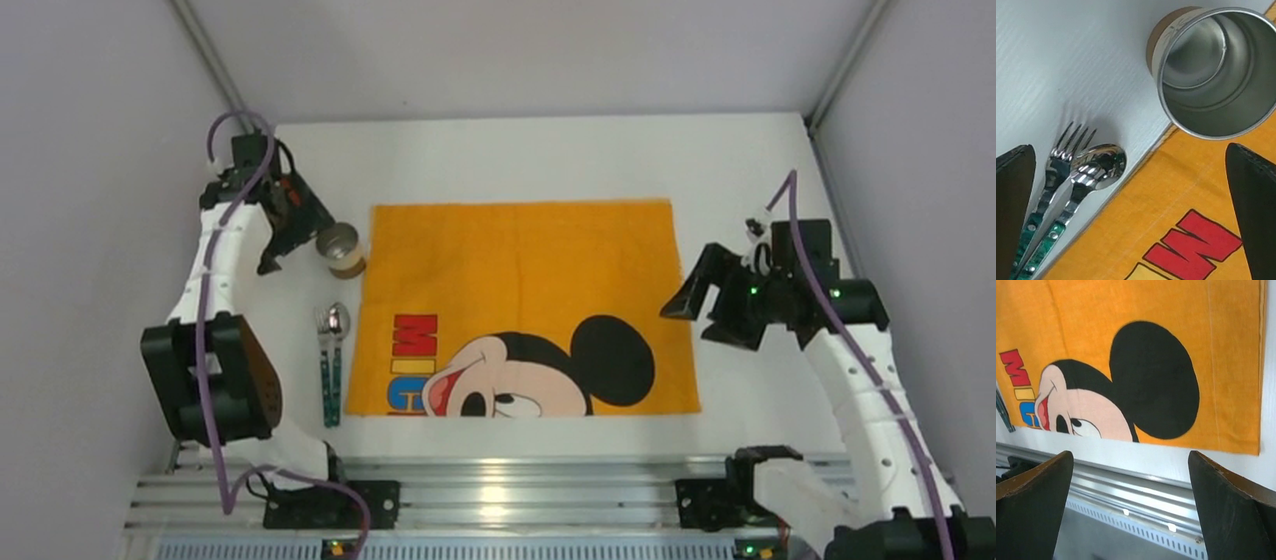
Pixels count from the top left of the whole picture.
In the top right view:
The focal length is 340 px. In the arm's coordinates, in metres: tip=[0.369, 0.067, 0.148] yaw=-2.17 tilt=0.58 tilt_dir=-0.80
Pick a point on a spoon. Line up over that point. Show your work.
Spoon: pixel (1096, 166)
Where the gripper would land: (1110, 85)
Error right in the image ≈ -0.014 m
Error up in the image ≈ -0.061 m
Image right, in the arm's axes = (cos(yaw), sin(yaw)) = (cos(-2.17), sin(-2.17)) = (-0.564, -0.826)
Image up, in the arm's axes = (-sin(yaw), cos(yaw)) = (0.826, -0.564)
Move = error right · image right + error up · image up = -0.014 · (-0.564, -0.826) + (-0.061) · (0.826, -0.564) = (-0.042, 0.046) m
New position = tip + move = (0.369, 0.067) + (-0.042, 0.046) = (0.327, 0.113) m
Distance to move = √((-0.042)² + 0.046²) = 0.062 m
Lined up before moving (within 0.02 m)? 0.062 ≥ 0.02, so no
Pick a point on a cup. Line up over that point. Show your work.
Cup: pixel (1223, 70)
Where the gripper would land: (1110, 85)
Error right in the image ≈ 0.085 m
Error up in the image ≈ 0.013 m
Image right, in the arm's axes = (cos(yaw), sin(yaw)) = (cos(-2.17), sin(-2.17)) = (-0.564, -0.826)
Image up, in the arm's axes = (-sin(yaw), cos(yaw)) = (0.826, -0.564)
Move = error right · image right + error up · image up = 0.085 · (-0.564, -0.826) + 0.013 · (0.826, -0.564) = (-0.037, -0.078) m
New position = tip + move = (0.369, 0.067) + (-0.037, -0.078) = (0.332, -0.011) m
Distance to move = √((-0.037)² + (-0.078)²) = 0.086 m
Lined up before moving (within 0.02 m)? 0.086 ≥ 0.02, so no
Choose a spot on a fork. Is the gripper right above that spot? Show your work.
Fork: pixel (1061, 161)
Where the gripper would land: (1110, 85)
Error right in the image ≈ -0.043 m
Error up in the image ≈ -0.065 m
Image right, in the arm's axes = (cos(yaw), sin(yaw)) = (cos(-2.17), sin(-2.17)) = (-0.564, -0.826)
Image up, in the arm's axes = (-sin(yaw), cos(yaw)) = (0.826, -0.564)
Move = error right · image right + error up · image up = -0.043 · (-0.564, -0.826) + (-0.065) · (0.826, -0.564) = (-0.029, 0.072) m
New position = tip + move = (0.369, 0.067) + (-0.029, 0.072) = (0.340, 0.139) m
Distance to move = √((-0.029)² + 0.072²) = 0.078 m
Lined up (within 0.02 m)? 0.078 ≥ 0.02, so no
